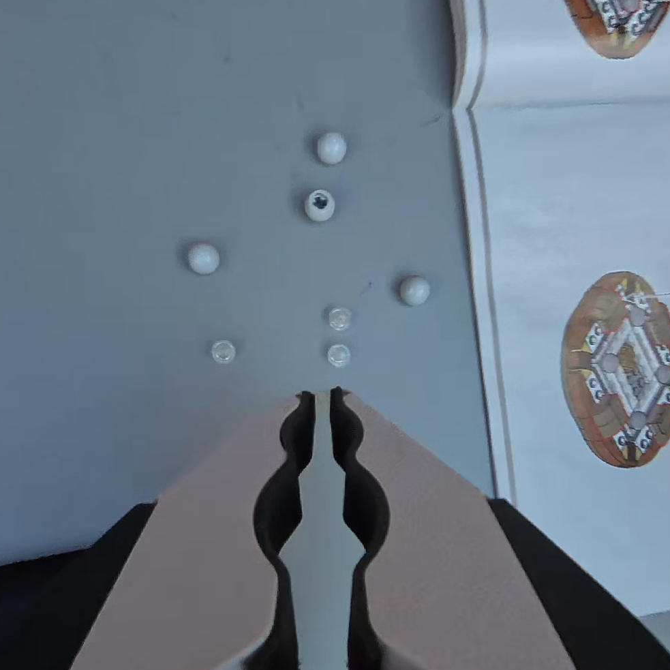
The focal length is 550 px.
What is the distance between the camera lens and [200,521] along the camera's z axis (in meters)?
0.09

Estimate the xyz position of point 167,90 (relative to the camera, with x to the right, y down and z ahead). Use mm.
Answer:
(-55, -75, 201)

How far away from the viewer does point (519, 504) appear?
0.20 meters

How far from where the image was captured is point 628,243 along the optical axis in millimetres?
222

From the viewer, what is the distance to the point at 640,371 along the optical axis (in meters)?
0.21

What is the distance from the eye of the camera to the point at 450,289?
0.680 feet

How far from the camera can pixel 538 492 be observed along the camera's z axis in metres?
0.20

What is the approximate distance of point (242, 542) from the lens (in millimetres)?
82

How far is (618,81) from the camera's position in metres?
0.22

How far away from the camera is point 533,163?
0.720 ft
